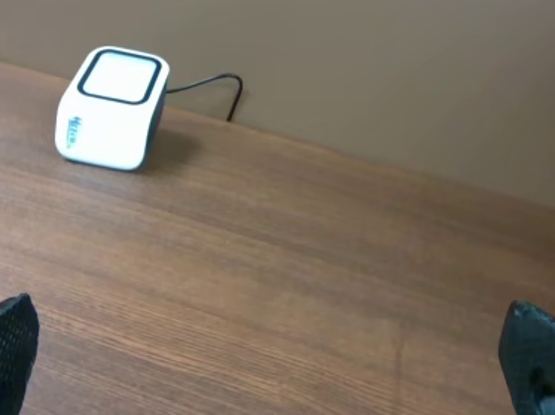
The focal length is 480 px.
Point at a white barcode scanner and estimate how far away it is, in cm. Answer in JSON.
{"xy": [113, 97], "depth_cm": 47.3}
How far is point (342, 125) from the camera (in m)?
0.613
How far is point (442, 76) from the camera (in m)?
0.564
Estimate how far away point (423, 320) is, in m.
0.375
